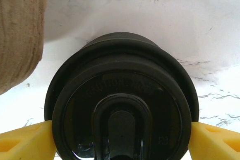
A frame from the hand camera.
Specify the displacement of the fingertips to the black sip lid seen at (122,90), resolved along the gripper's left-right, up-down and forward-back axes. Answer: 0.0 inches left, 1.1 inches up and 0.1 inches back
